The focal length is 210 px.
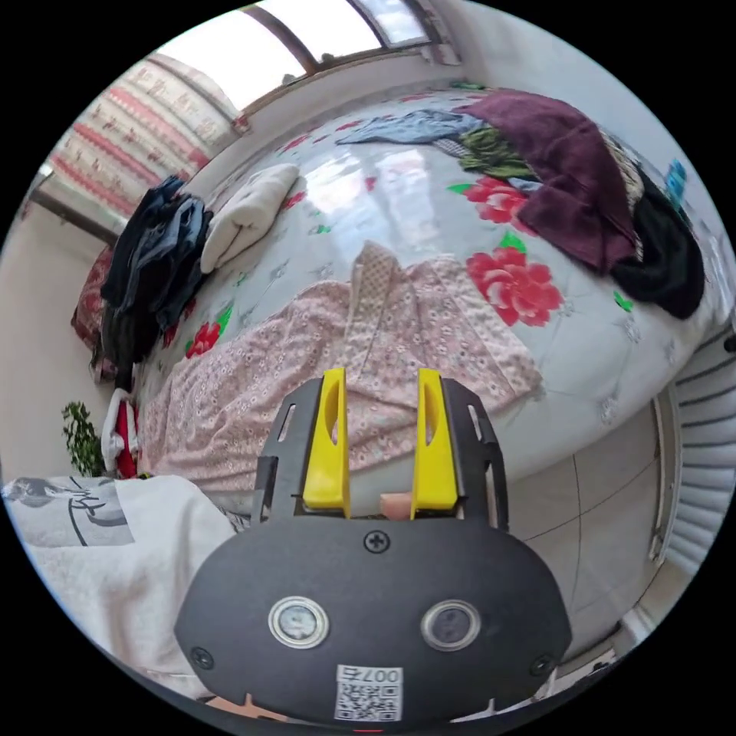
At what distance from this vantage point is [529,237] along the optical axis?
9.49 inches

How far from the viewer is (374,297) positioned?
287 millimetres

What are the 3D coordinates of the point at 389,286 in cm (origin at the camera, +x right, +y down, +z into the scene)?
(2.7, -12.2, 28.4)

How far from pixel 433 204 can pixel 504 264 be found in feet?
0.624

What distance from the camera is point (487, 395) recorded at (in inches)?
8.51

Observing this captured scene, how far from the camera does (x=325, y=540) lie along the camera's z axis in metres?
0.045

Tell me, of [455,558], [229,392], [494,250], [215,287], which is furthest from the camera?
[215,287]

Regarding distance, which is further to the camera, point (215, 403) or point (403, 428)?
point (215, 403)

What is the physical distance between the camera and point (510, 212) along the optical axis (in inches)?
10.22

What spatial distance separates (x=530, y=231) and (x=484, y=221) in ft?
0.261

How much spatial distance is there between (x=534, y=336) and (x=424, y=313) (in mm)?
146

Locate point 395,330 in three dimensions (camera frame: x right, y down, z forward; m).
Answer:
(0.034, -0.057, 0.279)

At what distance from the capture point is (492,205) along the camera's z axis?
0.276 m

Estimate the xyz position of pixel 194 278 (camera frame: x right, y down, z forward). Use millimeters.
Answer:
(-591, -322, 538)

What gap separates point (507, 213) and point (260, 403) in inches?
21.08

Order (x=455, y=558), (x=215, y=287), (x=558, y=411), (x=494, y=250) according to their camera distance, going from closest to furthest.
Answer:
(x=455, y=558) → (x=558, y=411) → (x=494, y=250) → (x=215, y=287)

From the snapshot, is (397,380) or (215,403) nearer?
(397,380)

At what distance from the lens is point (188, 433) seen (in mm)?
416

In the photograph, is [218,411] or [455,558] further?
[218,411]

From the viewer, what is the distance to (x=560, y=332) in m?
0.203

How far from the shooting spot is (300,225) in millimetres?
436

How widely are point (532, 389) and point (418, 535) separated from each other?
0.756ft

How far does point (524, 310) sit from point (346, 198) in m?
0.454
